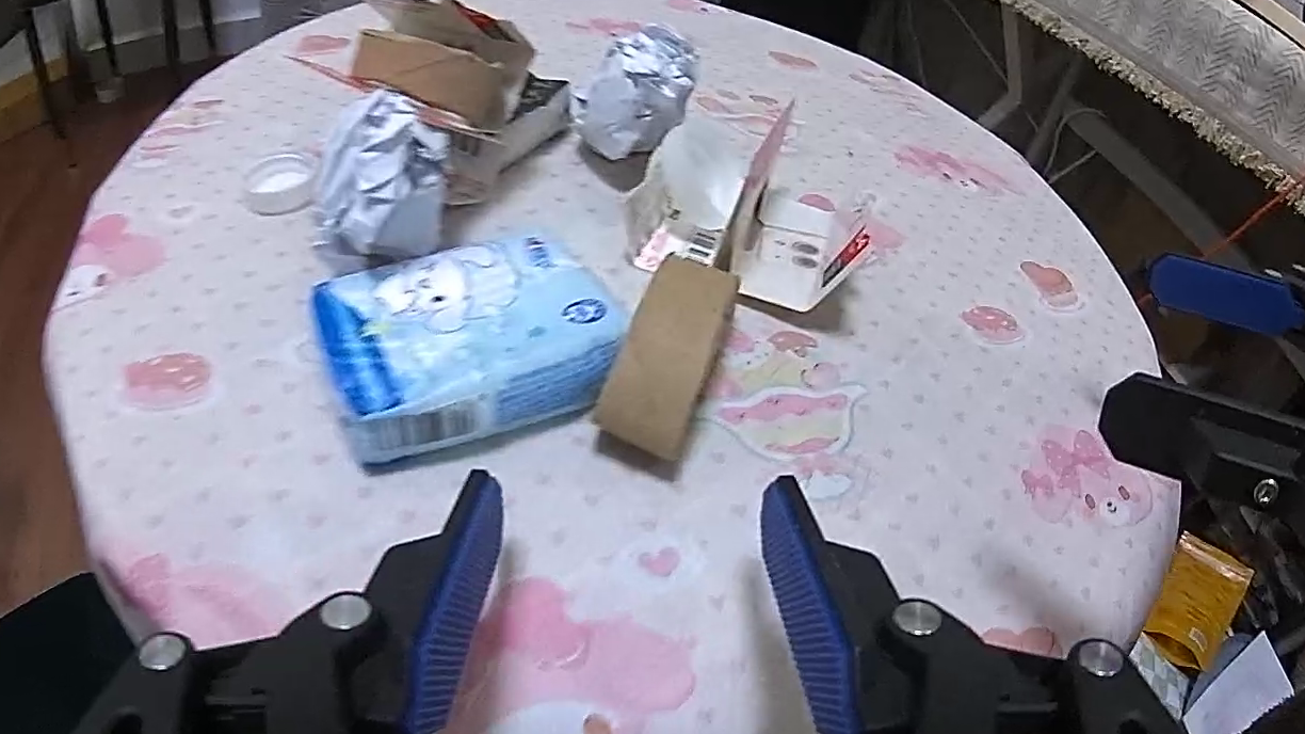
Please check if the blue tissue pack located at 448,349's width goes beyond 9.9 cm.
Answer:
No.
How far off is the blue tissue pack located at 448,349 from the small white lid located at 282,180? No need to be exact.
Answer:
12 cm.
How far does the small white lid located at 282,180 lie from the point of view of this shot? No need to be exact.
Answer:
22 cm.
